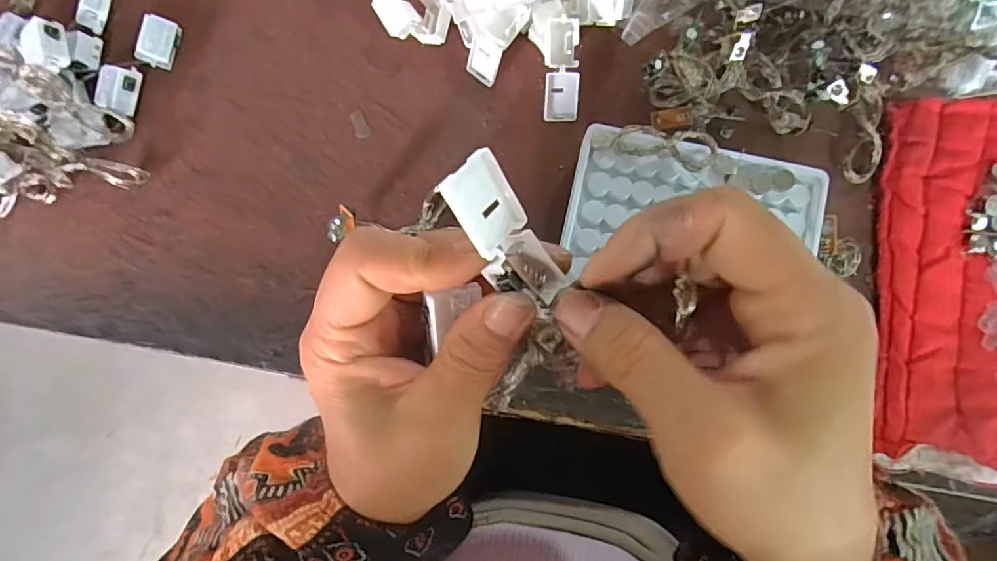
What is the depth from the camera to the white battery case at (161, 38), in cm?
32.0
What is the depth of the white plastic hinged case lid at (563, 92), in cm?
31.1
